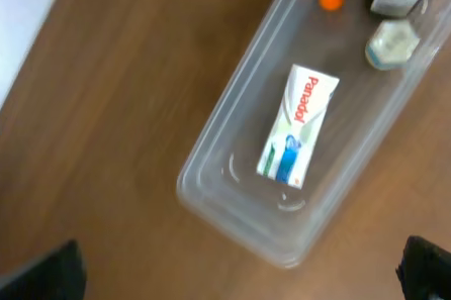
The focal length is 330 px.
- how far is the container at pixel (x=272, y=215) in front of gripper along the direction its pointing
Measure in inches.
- Moving straight along its axis, the tool tip reaches the level of the container at pixel (x=272, y=215) after 9.4 in.
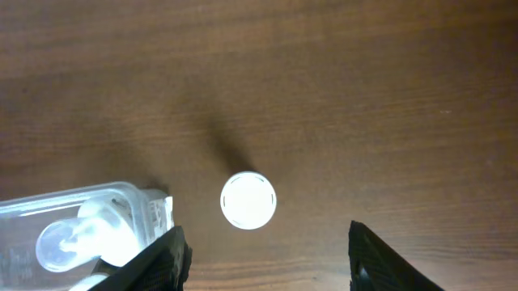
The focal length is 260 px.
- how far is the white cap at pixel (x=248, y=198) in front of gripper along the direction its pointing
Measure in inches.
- Moving straight along its axis, the tool tip reaches the level of the white cap at pixel (x=248, y=198) after 2.5 in.
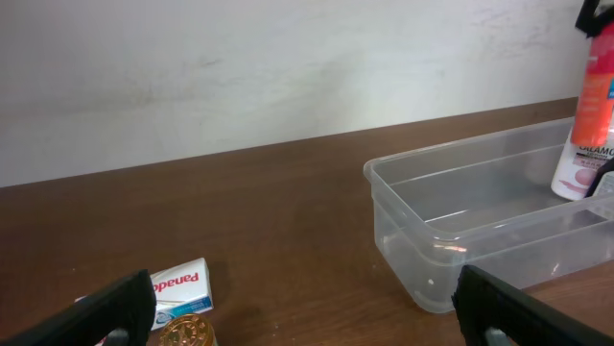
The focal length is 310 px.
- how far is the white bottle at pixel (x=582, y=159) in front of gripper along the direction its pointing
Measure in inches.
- Moving straight along its axis, the tool tip reaches the level of the white bottle at pixel (x=582, y=159) after 10.2 in.
